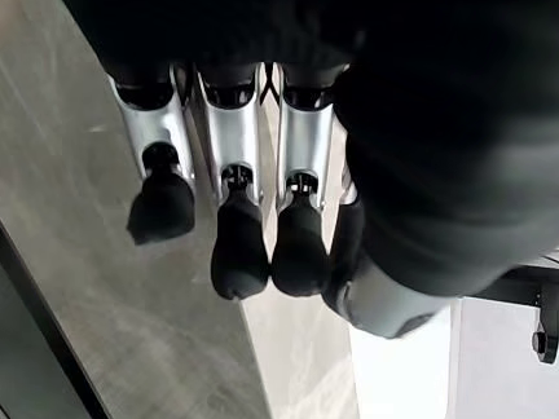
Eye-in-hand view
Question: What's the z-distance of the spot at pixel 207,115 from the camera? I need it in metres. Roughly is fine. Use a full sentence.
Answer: Measured from the camera, the spot at pixel 207,115 is 0.12 m away.

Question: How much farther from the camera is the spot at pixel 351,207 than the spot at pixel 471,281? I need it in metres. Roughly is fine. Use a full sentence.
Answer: How much farther the spot at pixel 351,207 is than the spot at pixel 471,281 from the camera: 0.04 m.

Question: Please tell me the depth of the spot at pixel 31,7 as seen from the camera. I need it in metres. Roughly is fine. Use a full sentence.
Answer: Seen from the camera, the spot at pixel 31,7 lies at a depth of 0.15 m.

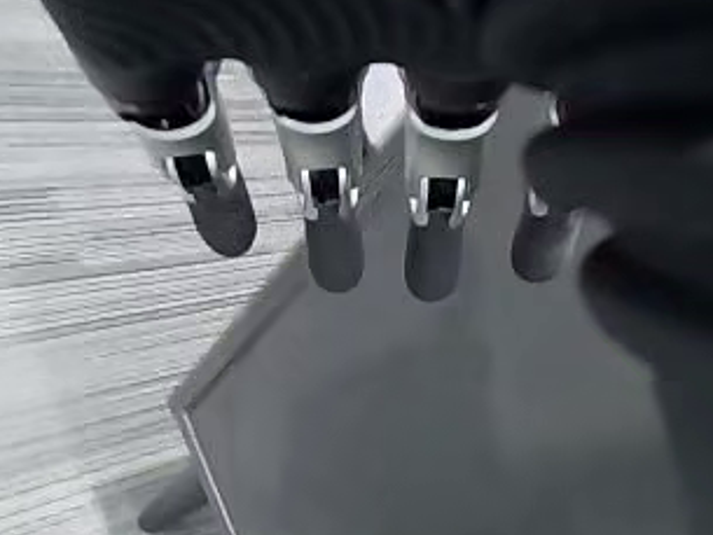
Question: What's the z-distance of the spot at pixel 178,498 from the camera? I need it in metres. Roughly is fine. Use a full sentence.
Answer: Measured from the camera, the spot at pixel 178,498 is 0.57 m away.

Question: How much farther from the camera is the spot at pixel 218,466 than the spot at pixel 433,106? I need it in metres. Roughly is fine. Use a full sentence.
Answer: How much farther the spot at pixel 218,466 is than the spot at pixel 433,106 from the camera: 0.31 m.

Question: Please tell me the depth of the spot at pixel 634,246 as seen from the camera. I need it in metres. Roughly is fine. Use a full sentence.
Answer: Seen from the camera, the spot at pixel 634,246 lies at a depth of 0.06 m.

